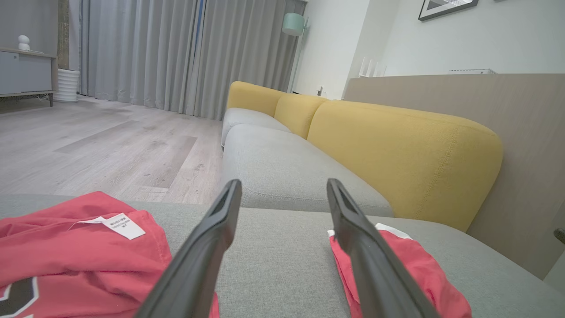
How far is the spot at x=166, y=72 away from the spot at x=412, y=170? (Unit: feet) Just the number.
11.5

What's the range from the camera to the spot at x=282, y=54? (Unit: feet) Just the number.
11.3

I want to know how far the spot at x=376, y=236 is from the camera. (Unit: feet) Just the number.
0.2

More than 6 feet between the camera and the spot at x=166, y=72? (Y/N)
Y

